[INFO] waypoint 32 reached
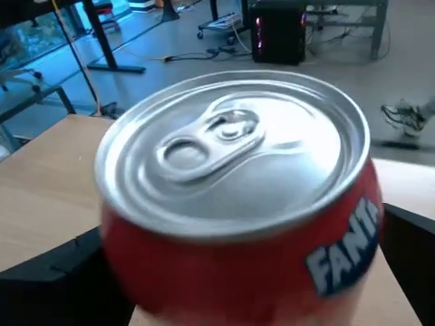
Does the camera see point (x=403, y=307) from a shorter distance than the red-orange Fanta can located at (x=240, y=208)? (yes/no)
No.

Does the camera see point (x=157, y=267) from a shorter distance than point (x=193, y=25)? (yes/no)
Yes.

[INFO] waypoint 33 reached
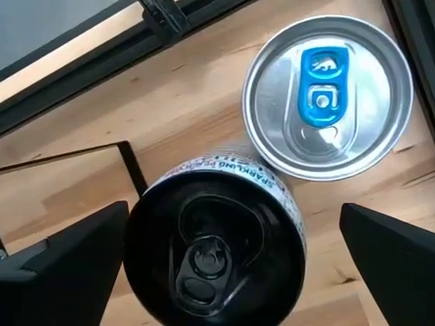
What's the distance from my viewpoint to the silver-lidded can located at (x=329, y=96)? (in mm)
91mm.

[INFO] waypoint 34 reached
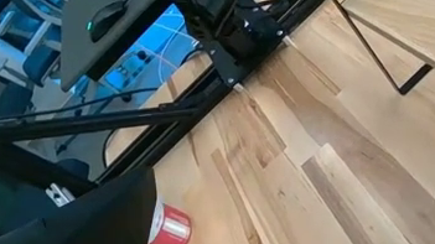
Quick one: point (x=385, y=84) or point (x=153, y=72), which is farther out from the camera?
Point (x=153, y=72).

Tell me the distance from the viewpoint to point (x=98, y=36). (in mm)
1053mm.

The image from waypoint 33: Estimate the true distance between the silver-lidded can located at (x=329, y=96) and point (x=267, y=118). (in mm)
20mm.

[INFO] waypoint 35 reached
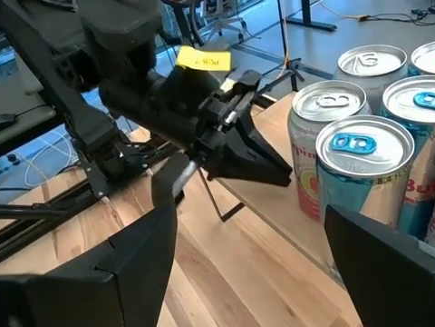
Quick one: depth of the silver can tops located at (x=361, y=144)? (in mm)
165mm.

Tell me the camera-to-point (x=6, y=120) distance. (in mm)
900mm.

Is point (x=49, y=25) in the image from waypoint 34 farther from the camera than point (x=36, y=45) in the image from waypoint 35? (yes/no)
Yes.

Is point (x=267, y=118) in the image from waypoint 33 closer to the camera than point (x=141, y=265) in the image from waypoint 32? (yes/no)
No.

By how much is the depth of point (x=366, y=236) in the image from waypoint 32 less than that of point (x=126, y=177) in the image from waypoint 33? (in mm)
188mm.

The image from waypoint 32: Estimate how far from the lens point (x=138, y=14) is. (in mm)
4594mm.

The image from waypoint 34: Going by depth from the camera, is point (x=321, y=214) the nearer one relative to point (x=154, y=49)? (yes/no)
Yes.

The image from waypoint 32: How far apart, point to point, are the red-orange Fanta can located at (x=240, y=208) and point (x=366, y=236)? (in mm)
31mm.

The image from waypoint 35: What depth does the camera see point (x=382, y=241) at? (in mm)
72mm.

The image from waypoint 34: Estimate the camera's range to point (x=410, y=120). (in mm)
409mm.

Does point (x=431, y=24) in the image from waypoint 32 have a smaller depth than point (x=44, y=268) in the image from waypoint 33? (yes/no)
No.

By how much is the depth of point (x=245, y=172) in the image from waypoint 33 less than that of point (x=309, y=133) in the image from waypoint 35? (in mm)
131mm.

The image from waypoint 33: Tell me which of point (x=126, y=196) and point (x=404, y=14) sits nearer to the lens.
Point (x=404, y=14).

